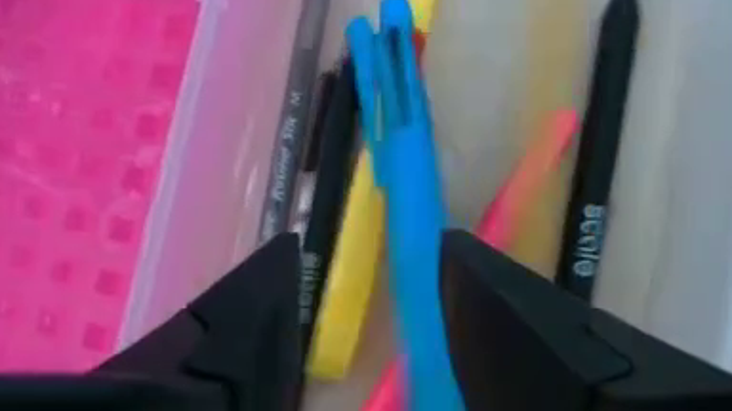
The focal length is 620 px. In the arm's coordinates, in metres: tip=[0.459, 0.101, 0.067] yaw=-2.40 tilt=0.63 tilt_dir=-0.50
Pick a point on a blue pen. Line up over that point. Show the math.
Blue pen: at (406, 168)
Spot straight below the gripper: (400, 274)
Error right in the picture ≈ 0.002 m
Error up in the picture ≈ 0.028 m
Picture right, in the arm's axes = (cos(yaw), sin(yaw)) = (cos(-2.40), sin(-2.40)) = (-0.737, -0.675)
Picture up, in the arm's axes = (-sin(yaw), cos(yaw)) = (0.675, -0.737)
Move = error right × picture right + error up × picture up = 0.002 × (-0.737, -0.675) + 0.028 × (0.675, -0.737) = (0.017, -0.022) m
New position = tip + move = (0.459, 0.101) + (0.017, -0.022) = (0.476, 0.079) m
Distance to move = √(0.017² + (-0.022)²) = 0.028 m
Already lined up (within 0.02 m)? 0.028 ≥ 0.02, so no
